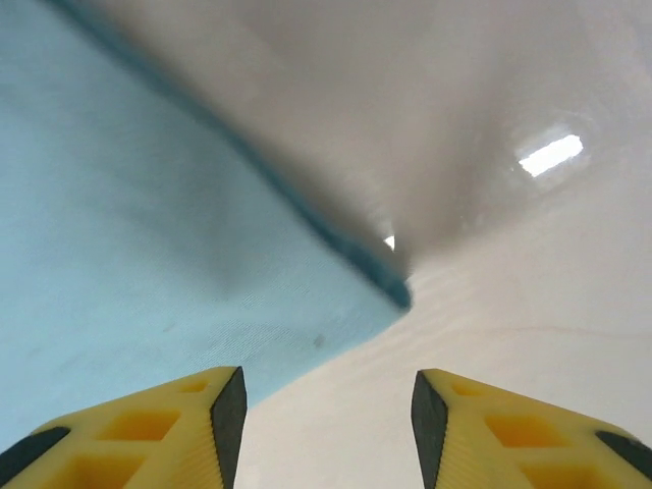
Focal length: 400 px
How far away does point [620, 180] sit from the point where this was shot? 0.095 m
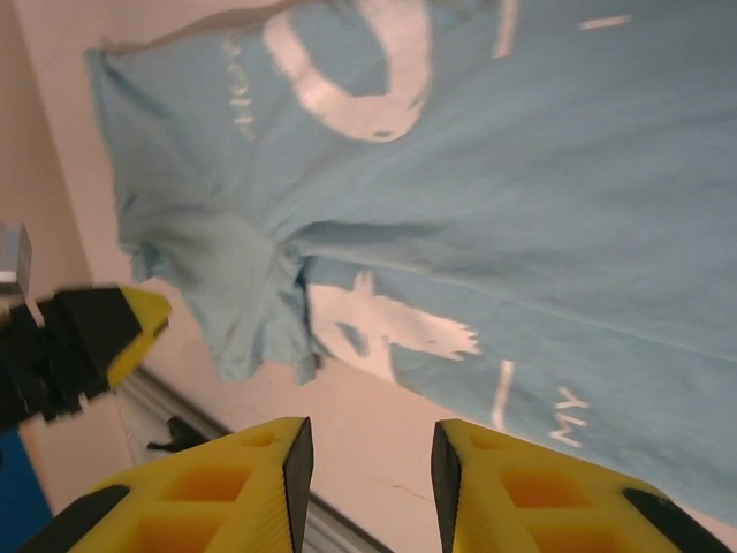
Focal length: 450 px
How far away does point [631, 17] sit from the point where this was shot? 0.144 m
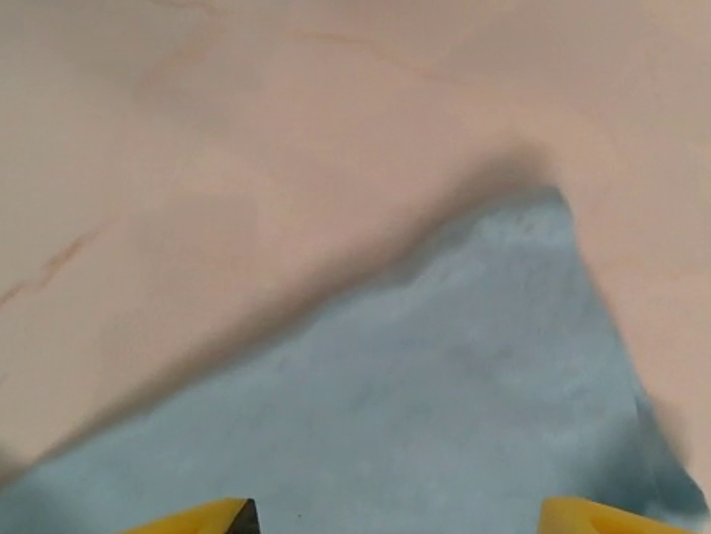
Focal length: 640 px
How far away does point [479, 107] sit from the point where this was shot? 0.187 m
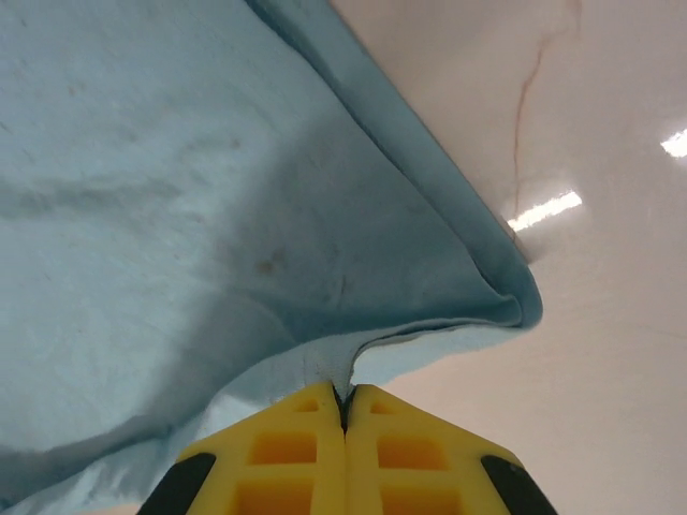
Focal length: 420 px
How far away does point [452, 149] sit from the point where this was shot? 0.125 m
